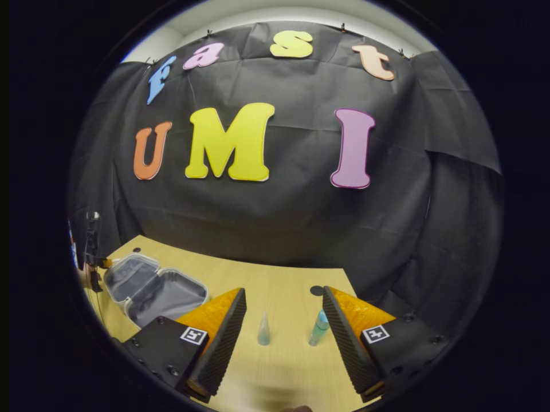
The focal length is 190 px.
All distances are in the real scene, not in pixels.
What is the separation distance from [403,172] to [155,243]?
4.160 feet

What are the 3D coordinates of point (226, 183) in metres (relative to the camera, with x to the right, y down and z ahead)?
(-0.192, -0.100, 0.678)

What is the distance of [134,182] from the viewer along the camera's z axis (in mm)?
773

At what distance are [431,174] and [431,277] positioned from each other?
0.576 m

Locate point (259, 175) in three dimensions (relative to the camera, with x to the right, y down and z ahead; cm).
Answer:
(-5.9, -12.5, 65.2)

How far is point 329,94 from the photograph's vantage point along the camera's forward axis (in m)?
0.557

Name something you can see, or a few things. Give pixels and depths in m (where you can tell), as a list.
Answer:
- teal bottle [318,328]: 0.285 m
- open suitcase [155,289]: 0.453 m
- small clear pointed bottle [263,329]

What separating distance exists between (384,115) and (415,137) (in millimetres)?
206

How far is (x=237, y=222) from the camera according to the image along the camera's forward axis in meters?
0.699

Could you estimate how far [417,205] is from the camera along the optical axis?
24.62 inches

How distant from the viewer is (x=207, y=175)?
692 millimetres

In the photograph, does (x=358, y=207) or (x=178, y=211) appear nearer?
(x=358, y=207)

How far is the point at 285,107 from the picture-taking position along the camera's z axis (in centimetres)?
59.5

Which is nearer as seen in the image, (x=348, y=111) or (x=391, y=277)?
(x=348, y=111)

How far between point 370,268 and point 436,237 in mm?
377

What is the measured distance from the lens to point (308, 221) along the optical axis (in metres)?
0.663

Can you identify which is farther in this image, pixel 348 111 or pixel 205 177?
pixel 205 177

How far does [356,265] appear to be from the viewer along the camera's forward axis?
2.309ft
